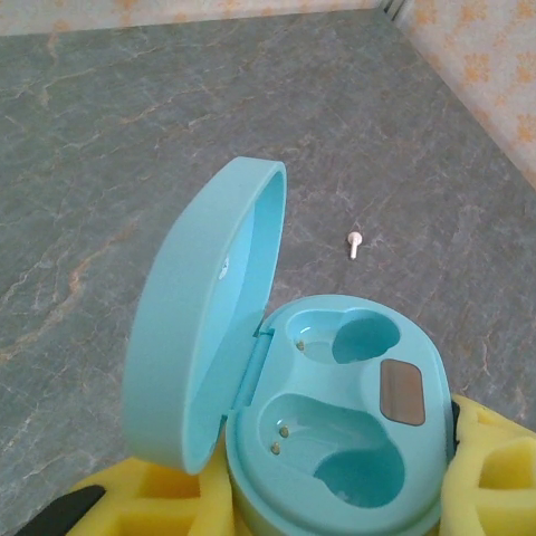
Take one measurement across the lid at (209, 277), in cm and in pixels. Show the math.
Real span ≈ 4.9 cm
Edges: (155, 460), (246, 158)
Apparent span = √((246 - 155)² + (460 - 158)²) = 315 px
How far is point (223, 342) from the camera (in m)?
0.08
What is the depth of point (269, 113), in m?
0.54
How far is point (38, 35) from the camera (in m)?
0.45
